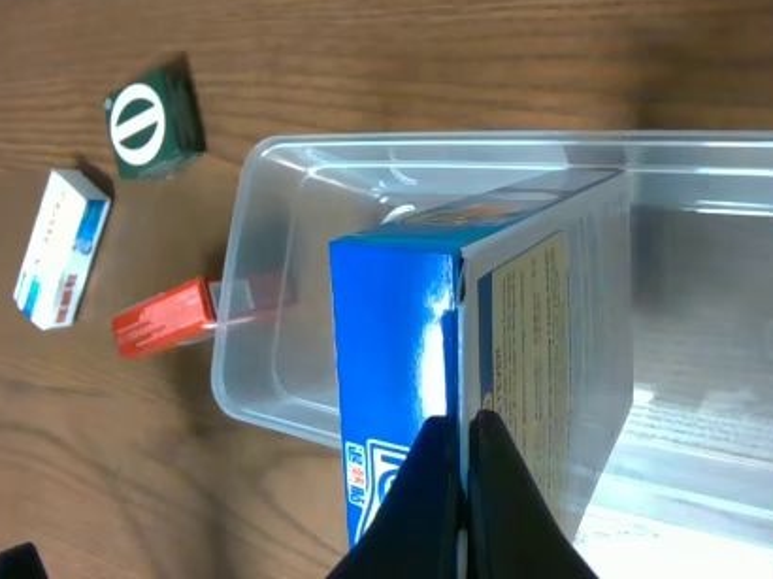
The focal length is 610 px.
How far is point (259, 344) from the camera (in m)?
0.306
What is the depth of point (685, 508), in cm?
30.7
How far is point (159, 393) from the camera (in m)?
0.470
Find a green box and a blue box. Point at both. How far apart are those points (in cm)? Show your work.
Green box: at (155, 129), depth: about 41.8 cm
Blue box: at (491, 346), depth: about 10.3 cm
Difference in the image plane: about 23.4 cm
Depth difference = 41.8 - 10.3 = 31.5 cm
Total distance = sqrt(difference in the image plane^2 + depth difference^2) = sqrt(23.4^2 + 31.5^2) = 39.2 cm
